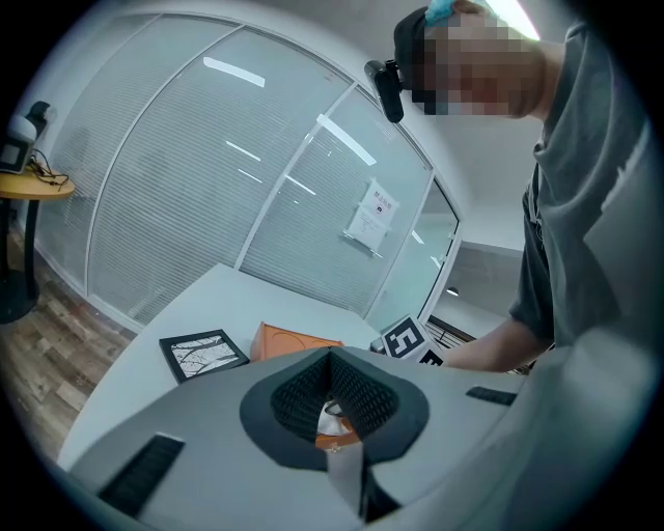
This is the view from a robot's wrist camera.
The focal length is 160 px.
Which is closer: the point at (392,262), the box at (295,339)?
the box at (295,339)
Which is closer: the point at (326,305), the point at (443,247)?
the point at (326,305)
Which is closer: the point at (196,306), the point at (282,299)?
the point at (196,306)
Which is closer: the point at (239,319), the point at (211,201)?
the point at (239,319)
Distance from the point at (282,299) to the box at (295,339)?
roughly 0.419m
